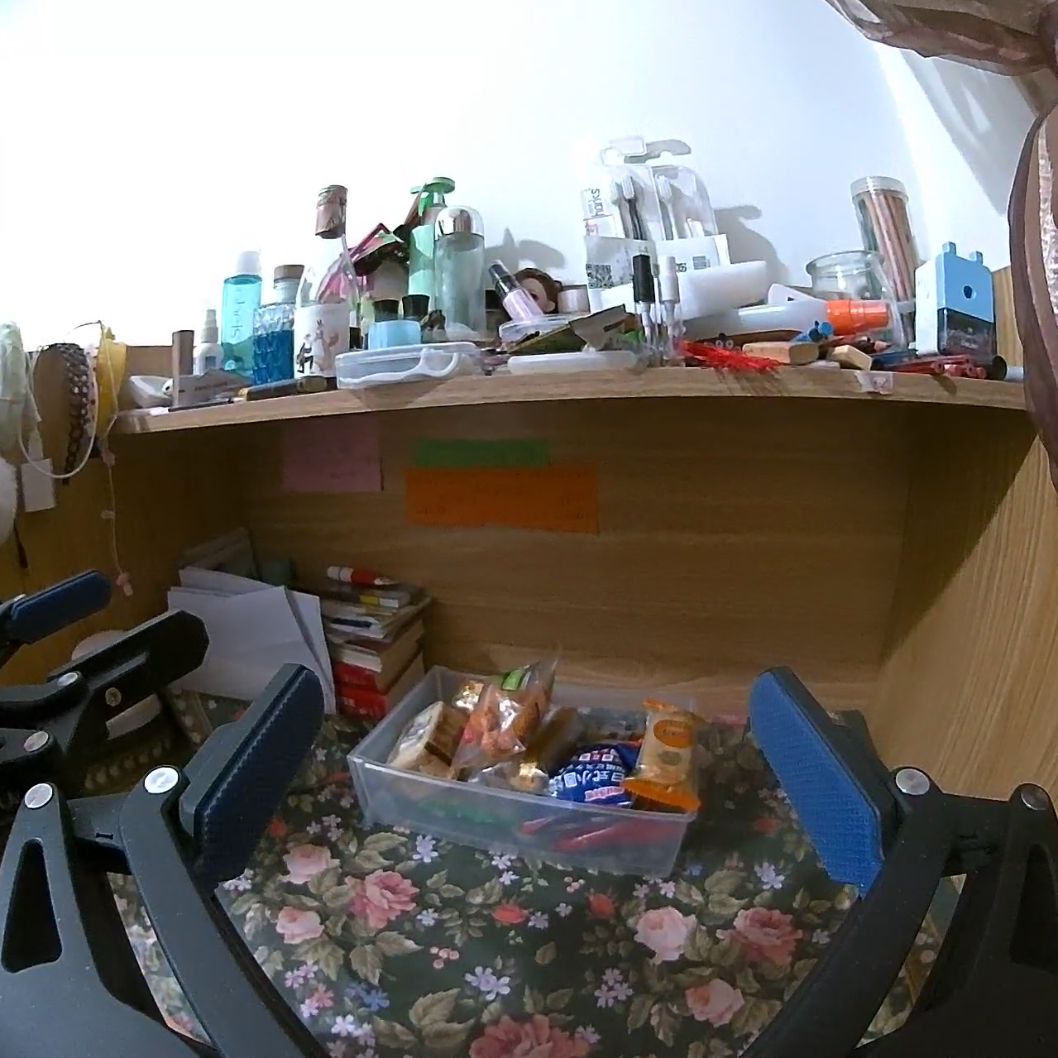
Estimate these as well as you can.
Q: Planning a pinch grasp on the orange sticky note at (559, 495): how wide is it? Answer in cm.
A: The real width of the orange sticky note at (559, 495) is roughly 5.9 cm.
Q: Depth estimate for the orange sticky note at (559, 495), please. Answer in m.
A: The depth of the orange sticky note at (559, 495) is 0.505 m.
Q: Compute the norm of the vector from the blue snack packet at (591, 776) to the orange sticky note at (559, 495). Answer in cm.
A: The orange sticky note at (559, 495) lies at a distance from the blue snack packet at (591, 776) of about 27.1 cm.
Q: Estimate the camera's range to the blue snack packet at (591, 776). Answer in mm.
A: Looking through the camera, the blue snack packet at (591, 776) is about 332 mm away.
